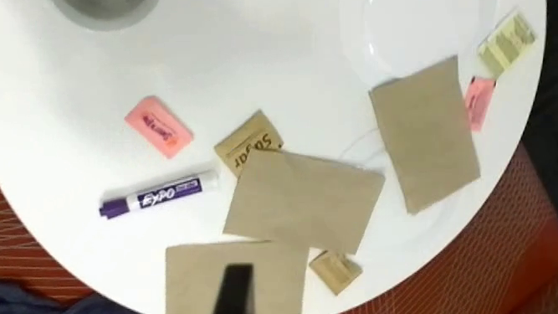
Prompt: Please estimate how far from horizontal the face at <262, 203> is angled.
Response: 0°

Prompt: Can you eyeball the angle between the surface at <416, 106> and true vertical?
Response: 90°

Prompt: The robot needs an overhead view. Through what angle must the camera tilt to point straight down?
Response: 28°

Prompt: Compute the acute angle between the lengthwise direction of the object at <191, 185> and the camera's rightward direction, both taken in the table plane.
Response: 10°

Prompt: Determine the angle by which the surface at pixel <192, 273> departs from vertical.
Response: 89°

